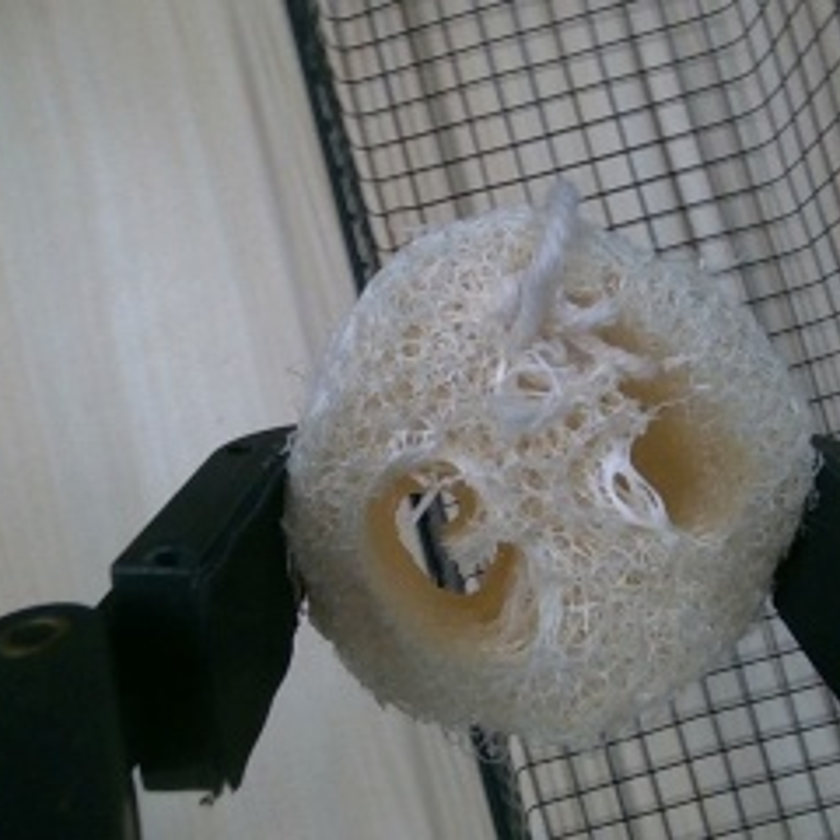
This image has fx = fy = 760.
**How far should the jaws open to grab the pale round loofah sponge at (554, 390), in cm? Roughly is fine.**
5 centimetres

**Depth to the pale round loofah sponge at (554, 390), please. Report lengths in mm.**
70 millimetres

